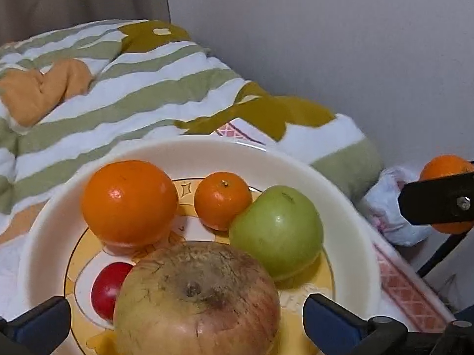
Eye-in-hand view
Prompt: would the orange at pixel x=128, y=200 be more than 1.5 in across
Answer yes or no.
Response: Yes

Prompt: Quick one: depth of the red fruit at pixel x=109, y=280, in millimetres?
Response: Roughly 188 mm.

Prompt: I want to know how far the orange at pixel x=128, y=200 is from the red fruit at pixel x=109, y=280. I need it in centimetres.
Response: Straight line: 4.8 cm.

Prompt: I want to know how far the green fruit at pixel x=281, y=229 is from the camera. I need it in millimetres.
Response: About 187 mm from the camera.

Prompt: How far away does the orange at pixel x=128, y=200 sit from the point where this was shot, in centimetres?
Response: Somewhere near 20.9 cm.

